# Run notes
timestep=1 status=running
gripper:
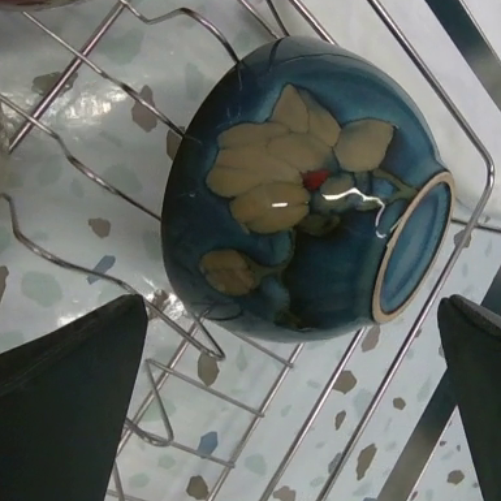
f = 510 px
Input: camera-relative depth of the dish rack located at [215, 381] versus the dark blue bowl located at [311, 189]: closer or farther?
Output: farther
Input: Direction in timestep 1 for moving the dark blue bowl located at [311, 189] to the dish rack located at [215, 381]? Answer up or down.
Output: down
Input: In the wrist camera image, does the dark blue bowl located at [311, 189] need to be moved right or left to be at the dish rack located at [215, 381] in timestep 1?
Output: left
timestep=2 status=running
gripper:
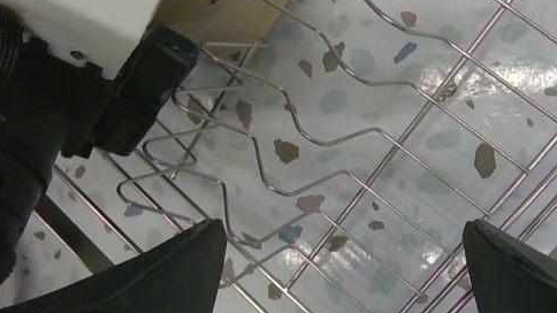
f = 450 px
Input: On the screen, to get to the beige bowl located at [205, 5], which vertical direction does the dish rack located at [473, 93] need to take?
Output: up
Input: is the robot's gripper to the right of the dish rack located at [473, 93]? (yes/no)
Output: No
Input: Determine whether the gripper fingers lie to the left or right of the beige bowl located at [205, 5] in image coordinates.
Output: right
